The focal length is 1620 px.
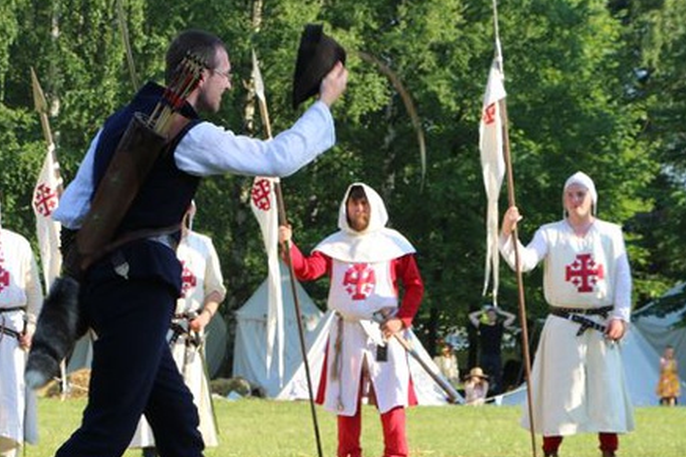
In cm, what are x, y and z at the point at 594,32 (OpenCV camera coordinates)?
(520, -407, 3397)

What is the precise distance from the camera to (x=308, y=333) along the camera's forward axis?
26.2 metres

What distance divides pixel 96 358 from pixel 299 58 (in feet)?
4.15

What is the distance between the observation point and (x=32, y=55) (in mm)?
26904

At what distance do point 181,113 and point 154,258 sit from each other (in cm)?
50

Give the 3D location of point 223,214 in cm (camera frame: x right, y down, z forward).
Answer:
(-222, -26, 3005)

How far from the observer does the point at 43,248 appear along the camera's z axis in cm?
1085

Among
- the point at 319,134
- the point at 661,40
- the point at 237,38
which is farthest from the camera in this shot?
the point at 661,40

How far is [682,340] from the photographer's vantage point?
29869mm

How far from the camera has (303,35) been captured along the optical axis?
578 centimetres

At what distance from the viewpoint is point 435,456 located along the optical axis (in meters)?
11.8

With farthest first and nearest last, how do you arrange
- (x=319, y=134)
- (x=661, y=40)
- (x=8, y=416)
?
(x=661, y=40) → (x=8, y=416) → (x=319, y=134)

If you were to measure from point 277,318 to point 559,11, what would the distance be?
75.2ft

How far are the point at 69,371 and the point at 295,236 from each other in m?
6.46

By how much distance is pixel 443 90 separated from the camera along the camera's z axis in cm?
3040

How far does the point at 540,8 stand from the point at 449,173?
13.5 ft

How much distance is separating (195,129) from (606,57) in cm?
2933

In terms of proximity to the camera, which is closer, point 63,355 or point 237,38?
point 63,355

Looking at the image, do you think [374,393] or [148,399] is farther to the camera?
[374,393]

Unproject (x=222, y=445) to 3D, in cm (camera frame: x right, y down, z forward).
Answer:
(-104, 186, 1381)

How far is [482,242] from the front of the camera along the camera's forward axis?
31.5 m

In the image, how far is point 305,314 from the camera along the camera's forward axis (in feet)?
90.1

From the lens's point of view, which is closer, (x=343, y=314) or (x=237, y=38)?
(x=343, y=314)
